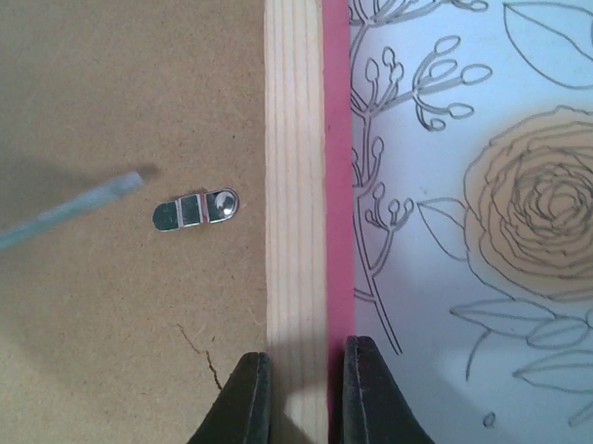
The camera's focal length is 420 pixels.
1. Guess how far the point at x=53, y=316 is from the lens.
5.3 inches
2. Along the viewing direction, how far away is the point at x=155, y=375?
4.6 inches
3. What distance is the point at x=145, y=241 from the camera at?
4.7 inches
